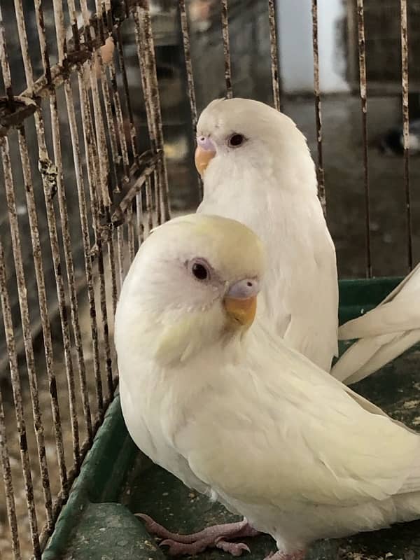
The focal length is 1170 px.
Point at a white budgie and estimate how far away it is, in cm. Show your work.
Location: (277, 213)
Endpoints: (229, 100), (330, 367)
Size in the image = sqrt((330 - 229)^2 + (367 - 100)^2) = 285 px
Real size ≈ 12.0 cm
Depth = focal length * real size / size in the image = 1170 * 12.0 / 285 = 49.3 cm
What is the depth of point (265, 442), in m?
0.400
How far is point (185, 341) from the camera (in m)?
0.389
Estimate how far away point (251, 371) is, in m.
0.407
